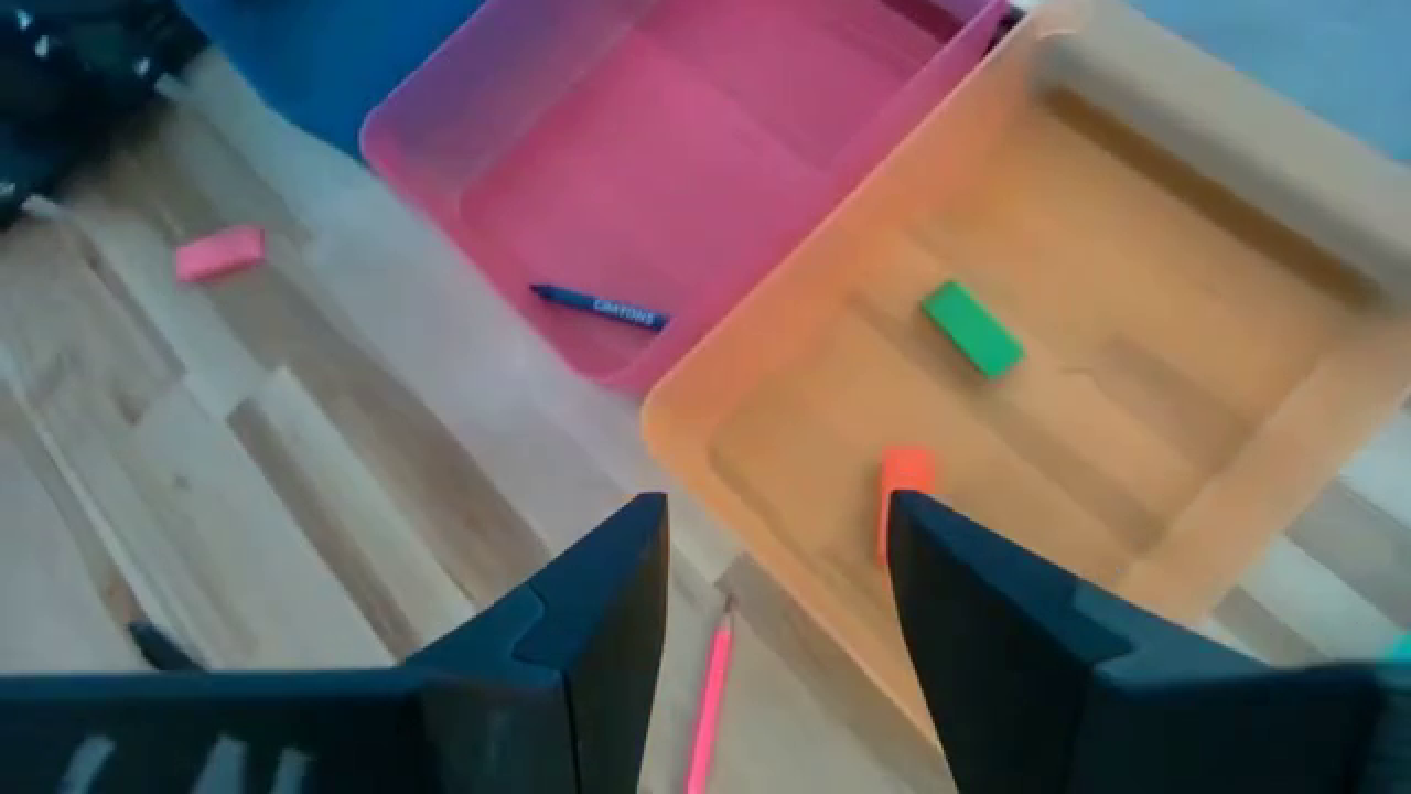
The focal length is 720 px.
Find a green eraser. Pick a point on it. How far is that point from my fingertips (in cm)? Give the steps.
Where the fingertips would meet: at (787, 520), depth ≈ 10.9 cm
Green eraser: at (986, 342), depth ≈ 31.4 cm
Ahead = object depth − fingertip depth = 31.4 − 10.9 = 20.5 cm
Right of the fingertips ≈ 10.8 cm
Down from the fingertips ≈ -4.3 cm
Distance = √(ahead² + right² + down²) = √(20.5² + 10.8² + (-4.3)²) = 23.6 cm
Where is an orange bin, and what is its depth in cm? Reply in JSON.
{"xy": [1169, 223], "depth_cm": 32.1}
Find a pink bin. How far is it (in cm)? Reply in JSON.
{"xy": [625, 140], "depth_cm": 38.3}
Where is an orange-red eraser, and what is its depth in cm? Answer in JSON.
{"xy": [228, 252], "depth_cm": 40.6}
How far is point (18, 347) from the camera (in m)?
0.420
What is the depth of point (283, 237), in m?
0.407
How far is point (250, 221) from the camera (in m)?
0.414
